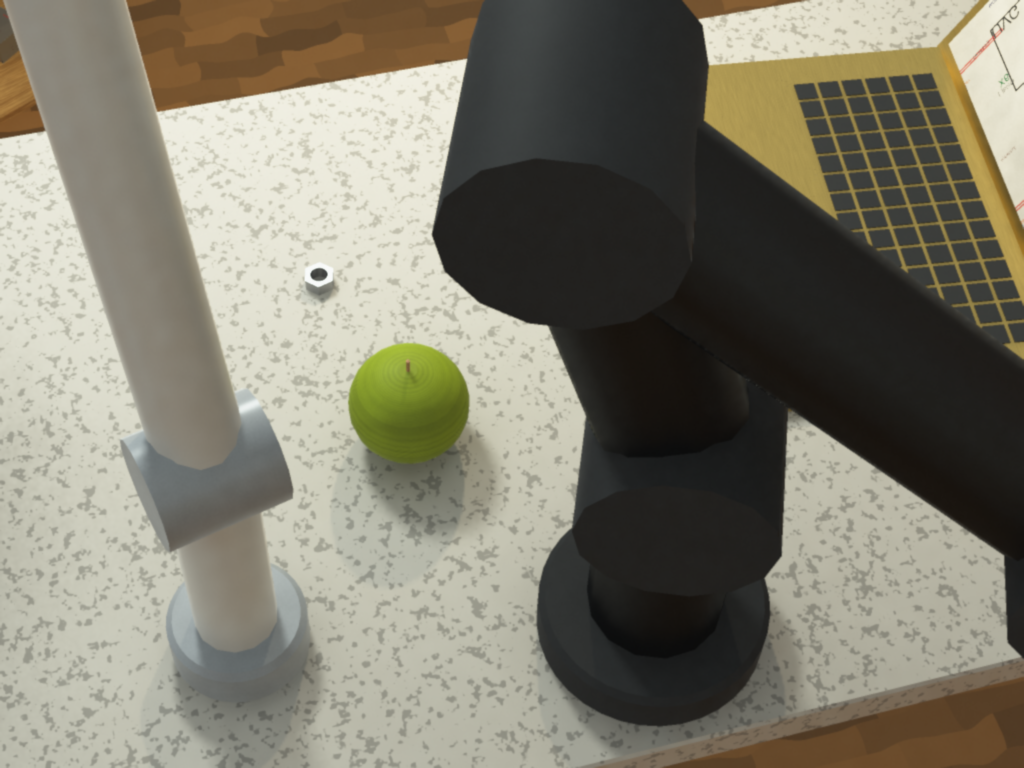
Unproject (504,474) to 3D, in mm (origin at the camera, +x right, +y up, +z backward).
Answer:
(-5, -60, -1171)

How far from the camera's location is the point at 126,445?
2.975 ft

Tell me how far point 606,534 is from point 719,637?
0.184m

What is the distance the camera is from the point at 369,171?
4.343 feet

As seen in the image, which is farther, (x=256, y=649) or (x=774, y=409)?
(x=256, y=649)

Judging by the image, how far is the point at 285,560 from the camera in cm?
112.8

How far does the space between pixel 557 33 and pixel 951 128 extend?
693 millimetres

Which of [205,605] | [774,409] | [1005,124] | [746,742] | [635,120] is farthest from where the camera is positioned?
[1005,124]

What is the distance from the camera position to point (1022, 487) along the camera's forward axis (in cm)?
83.1

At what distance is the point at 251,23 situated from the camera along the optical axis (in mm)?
2523

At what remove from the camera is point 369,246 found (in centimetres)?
128.1

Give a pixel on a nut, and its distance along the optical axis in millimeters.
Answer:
(319, 272), 1260 millimeters

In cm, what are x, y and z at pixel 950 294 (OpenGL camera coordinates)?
(31.1, 6.3, -125.5)

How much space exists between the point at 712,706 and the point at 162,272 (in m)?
0.443

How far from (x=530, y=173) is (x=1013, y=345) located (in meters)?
0.633

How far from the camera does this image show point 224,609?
1.008 m

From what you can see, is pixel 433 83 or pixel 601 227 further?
pixel 433 83

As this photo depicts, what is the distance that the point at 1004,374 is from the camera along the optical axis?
82.4 cm
